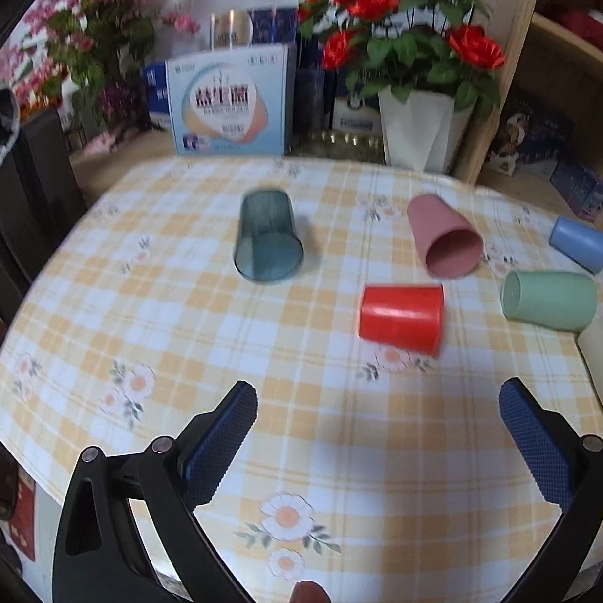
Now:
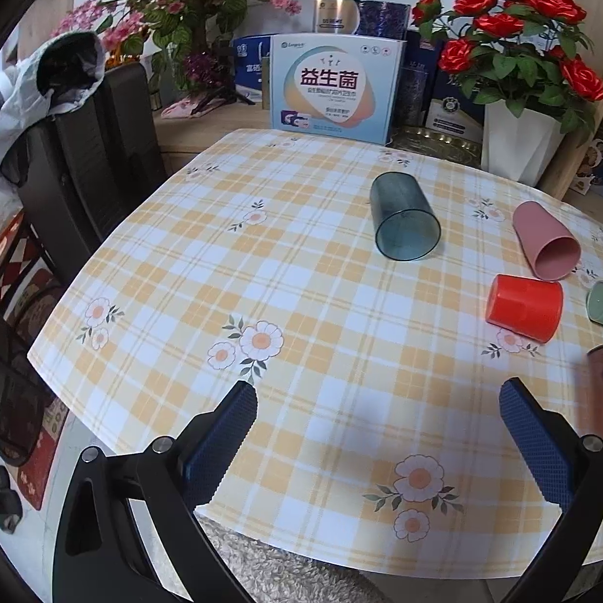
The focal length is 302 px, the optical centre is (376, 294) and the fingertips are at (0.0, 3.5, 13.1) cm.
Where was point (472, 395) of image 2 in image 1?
[342, 425]
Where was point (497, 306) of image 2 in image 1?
[363, 322]
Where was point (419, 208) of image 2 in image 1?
[277, 227]
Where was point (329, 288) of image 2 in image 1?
[196, 322]
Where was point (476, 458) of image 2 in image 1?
[348, 495]
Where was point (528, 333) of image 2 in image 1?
[410, 346]
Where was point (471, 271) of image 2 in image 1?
[350, 283]
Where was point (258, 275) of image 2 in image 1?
[139, 317]
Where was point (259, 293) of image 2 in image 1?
[138, 335]
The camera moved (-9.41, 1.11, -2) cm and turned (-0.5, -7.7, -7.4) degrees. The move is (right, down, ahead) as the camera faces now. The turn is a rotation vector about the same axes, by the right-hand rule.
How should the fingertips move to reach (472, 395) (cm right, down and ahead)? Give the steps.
Match in image 1: (342, 425)
Lens distortion: too large to triangulate
Depth by eye ≈ 24.5 cm
Right of the camera ≈ 8.4 cm
Down from the camera ≈ 8.8 cm
Offset = (right, down, depth) - fingertips = (8.4, 8.8, 24.5) - (0.0, 3.5, 13.1) = (8.4, 5.3, 11.4) cm
Would closing now pinch that exact spot? no
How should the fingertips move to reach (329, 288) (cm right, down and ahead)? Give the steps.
Match in image 1: (196, 322)
Lens distortion: too large to triangulate
Depth by eye ≈ 29.6 cm
Right of the camera = (x - centre x) · depth / focal length = (329 - 376) · 29.6 / 302 = -4.6 cm
Down from the camera = (y - centre y) · depth / focal length = (288 - 294) · 29.6 / 302 = -0.6 cm
Offset = (right, down, depth) - fingertips = (-4.6, -0.6, 29.6) - (0.0, 3.5, 13.1) = (-4.6, -4.1, 16.5) cm
Would closing now pinch that exact spot? no
